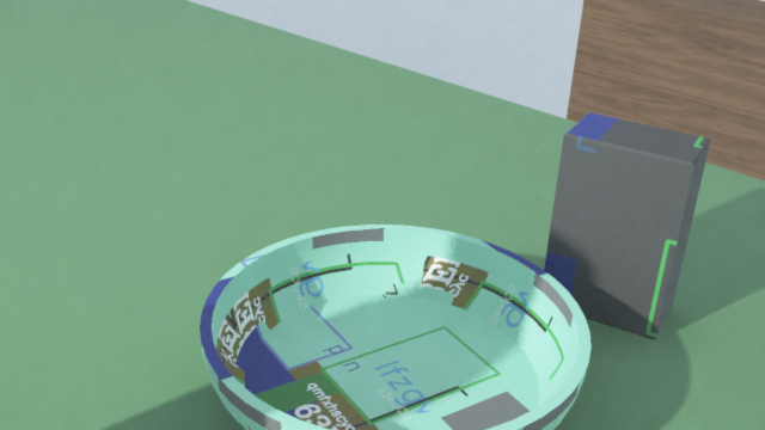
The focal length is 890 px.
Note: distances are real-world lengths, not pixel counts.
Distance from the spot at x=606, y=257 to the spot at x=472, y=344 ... 2.2 inches
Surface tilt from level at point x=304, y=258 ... 79°
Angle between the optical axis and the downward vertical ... 63°
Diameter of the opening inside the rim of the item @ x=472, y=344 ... 4.2 inches
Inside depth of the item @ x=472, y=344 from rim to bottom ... 0.8 inches
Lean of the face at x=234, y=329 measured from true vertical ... 28°
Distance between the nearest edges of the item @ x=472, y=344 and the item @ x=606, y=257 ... 0.7 inches
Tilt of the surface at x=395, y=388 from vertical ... 90°
